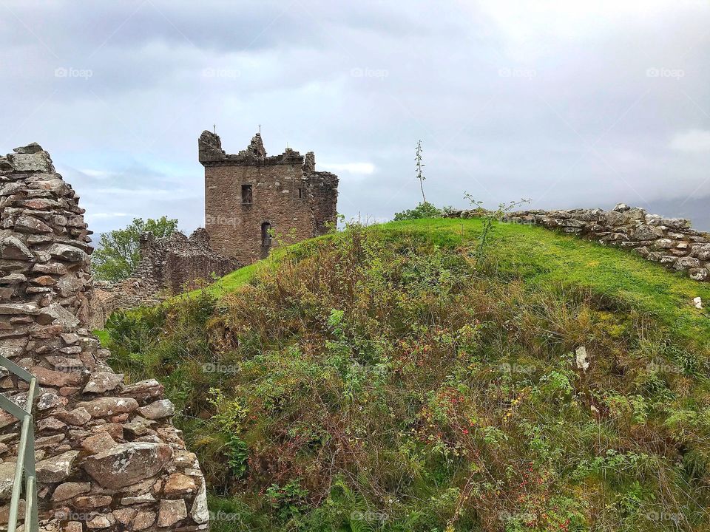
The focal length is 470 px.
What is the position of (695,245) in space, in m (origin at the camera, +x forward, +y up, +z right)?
(8.77, 0.38, 6.29)

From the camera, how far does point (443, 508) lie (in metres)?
5.12

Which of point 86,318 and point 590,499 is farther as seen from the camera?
point 86,318

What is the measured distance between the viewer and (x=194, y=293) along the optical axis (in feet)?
36.4

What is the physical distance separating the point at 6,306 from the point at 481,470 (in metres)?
5.38

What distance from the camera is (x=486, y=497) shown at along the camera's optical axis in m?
5.11

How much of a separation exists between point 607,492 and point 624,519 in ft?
1.14

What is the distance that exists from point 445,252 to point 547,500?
6.13m

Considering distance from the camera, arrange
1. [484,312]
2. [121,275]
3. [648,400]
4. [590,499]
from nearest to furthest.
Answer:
[590,499] < [648,400] < [484,312] < [121,275]

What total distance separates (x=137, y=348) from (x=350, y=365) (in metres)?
4.69

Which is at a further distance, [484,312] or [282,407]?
[484,312]

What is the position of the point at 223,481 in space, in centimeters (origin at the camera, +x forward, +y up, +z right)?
(615, -279, -170)

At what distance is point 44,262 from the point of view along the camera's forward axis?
5484 millimetres

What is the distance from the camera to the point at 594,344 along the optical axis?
7090 millimetres

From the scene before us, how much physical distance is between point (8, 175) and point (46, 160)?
0.50 meters

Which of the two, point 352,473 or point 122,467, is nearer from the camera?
point 122,467

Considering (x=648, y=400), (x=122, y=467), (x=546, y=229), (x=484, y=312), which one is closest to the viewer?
(x=122, y=467)

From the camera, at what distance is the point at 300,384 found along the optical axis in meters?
6.91

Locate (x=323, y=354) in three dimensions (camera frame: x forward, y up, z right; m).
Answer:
(7.68, -1.43, -0.51)

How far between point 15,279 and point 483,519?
5.60m

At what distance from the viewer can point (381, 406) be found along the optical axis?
6.39 meters

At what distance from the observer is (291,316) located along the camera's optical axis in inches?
352

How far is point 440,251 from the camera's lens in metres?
10.2
